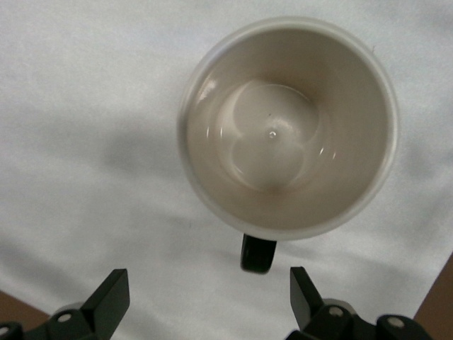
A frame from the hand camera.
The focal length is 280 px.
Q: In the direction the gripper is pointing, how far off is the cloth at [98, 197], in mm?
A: ~53 mm.
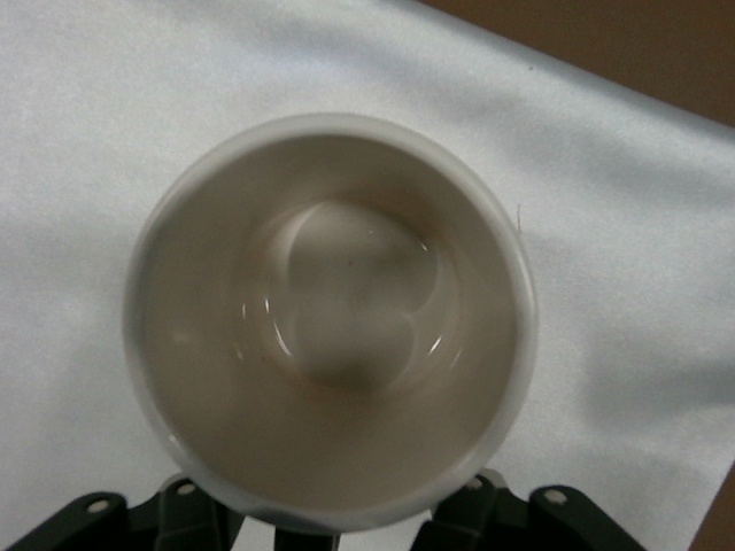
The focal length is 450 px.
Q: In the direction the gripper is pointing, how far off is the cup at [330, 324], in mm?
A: ~12 mm.
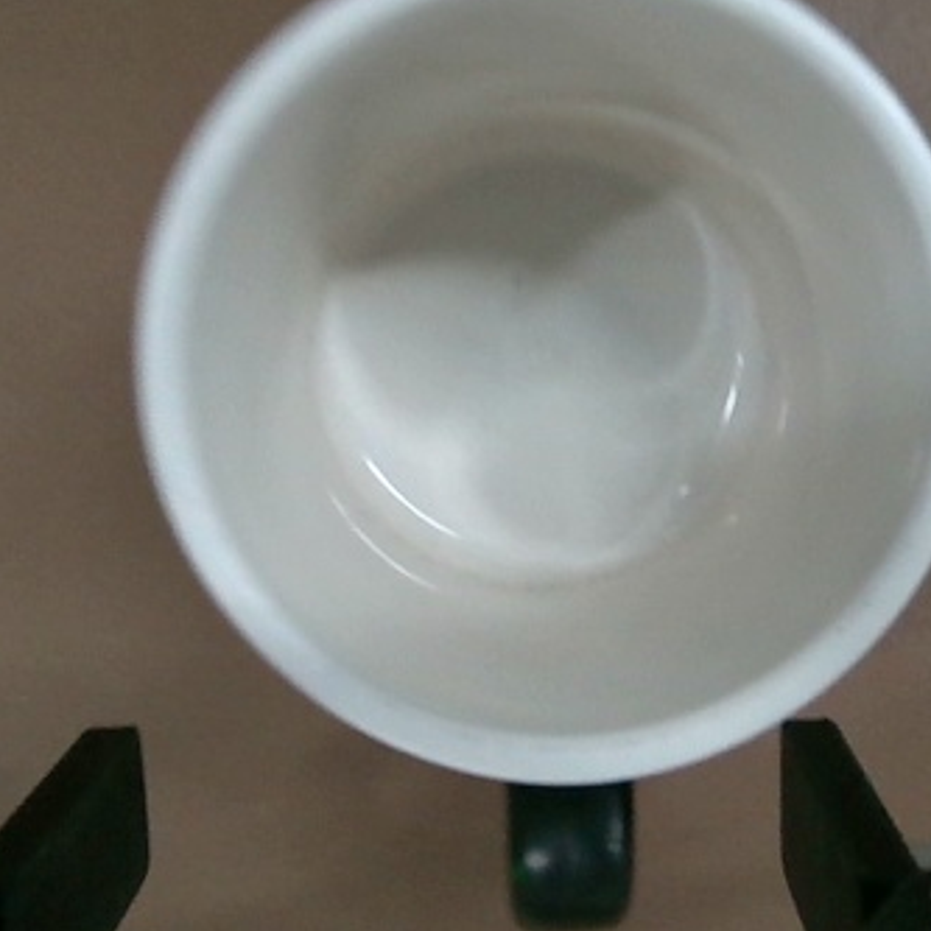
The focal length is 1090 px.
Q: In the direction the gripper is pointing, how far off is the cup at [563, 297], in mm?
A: ~52 mm.
